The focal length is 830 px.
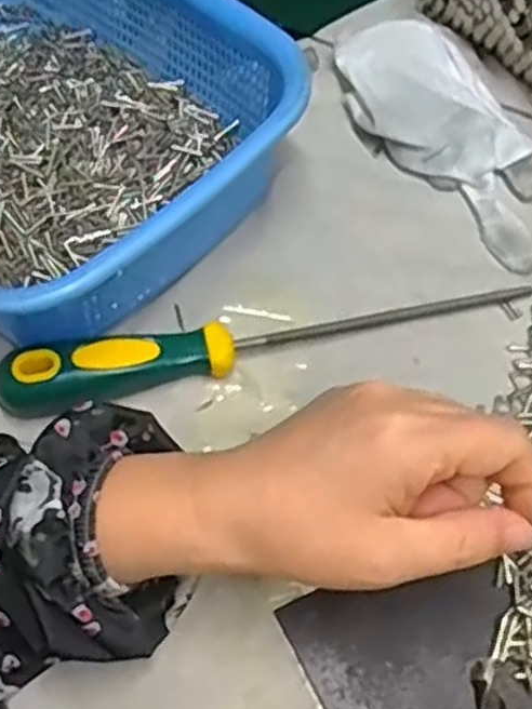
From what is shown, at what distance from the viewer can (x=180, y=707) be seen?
311 millimetres

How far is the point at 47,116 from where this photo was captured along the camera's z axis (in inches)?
17.53

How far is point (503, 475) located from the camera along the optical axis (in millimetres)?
280

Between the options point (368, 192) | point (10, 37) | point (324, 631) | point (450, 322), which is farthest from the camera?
point (10, 37)

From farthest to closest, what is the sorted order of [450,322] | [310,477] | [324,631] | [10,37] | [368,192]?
1. [10,37]
2. [368,192]
3. [450,322]
4. [324,631]
5. [310,477]

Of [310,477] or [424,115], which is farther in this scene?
[424,115]

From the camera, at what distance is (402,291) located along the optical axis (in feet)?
1.34

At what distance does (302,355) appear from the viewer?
0.40 m

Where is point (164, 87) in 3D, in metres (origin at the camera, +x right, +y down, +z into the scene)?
(-0.058, -0.148, 0.467)

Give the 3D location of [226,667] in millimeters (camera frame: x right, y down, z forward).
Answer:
(-16, 122, 319)

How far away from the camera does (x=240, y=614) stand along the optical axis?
0.33 meters

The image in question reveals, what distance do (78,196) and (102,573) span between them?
8.34 inches

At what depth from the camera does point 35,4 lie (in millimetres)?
522

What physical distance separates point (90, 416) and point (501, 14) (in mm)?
316

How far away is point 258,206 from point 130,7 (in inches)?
6.29

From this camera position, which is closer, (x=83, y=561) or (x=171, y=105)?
(x=83, y=561)

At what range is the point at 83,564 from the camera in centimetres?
28.4

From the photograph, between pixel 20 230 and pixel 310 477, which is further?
pixel 20 230

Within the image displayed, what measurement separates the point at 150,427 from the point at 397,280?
14.9cm

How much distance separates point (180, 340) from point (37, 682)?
6.25 inches

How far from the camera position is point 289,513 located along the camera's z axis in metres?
0.27

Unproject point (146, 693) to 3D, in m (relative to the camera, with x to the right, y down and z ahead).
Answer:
(-0.046, 0.130, 0.312)

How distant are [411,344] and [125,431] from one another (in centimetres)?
14.8
